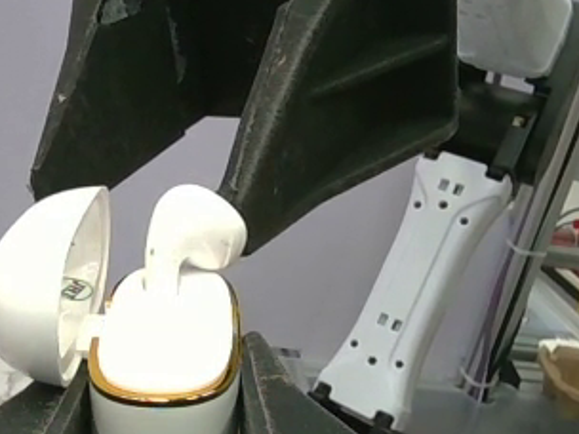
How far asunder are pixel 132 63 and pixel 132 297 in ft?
0.294

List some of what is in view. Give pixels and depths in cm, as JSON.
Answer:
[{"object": "white earbud", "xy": [189, 235], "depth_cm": 13.7}]

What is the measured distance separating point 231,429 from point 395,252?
1.439 feet

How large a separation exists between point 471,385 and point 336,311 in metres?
0.180

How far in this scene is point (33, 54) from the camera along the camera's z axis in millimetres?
686

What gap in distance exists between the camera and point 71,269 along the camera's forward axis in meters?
0.118

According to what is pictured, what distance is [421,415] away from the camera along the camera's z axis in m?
0.811

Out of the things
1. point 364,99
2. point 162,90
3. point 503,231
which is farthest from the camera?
point 503,231

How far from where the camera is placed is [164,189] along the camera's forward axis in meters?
0.761

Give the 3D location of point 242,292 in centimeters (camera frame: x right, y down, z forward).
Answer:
(-5.3, 8.4, 82.9)

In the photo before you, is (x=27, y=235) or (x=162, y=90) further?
(x=162, y=90)

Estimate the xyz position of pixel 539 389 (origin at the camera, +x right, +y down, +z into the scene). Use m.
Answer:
(0.295, 0.206, 0.912)

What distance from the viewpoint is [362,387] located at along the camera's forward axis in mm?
519

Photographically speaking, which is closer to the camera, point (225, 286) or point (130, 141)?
point (225, 286)

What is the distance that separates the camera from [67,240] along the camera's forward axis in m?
0.113

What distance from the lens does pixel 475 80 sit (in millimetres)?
545

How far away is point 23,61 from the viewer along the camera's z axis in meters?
0.687

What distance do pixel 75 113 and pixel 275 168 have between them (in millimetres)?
57
